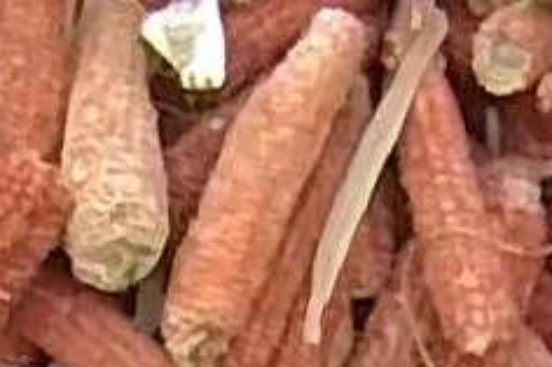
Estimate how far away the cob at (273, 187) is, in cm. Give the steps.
Edges: (336, 9), (175, 361)
Physical span ≈ 13.7 cm
Apparent span = √((336 - 175)² + (361 - 9)²) = 387 px
Focal length ≈ 1470 px
Depth = focal length · physical span / apparent span = 1470 · 13.7 / 387 = 52.0 cm
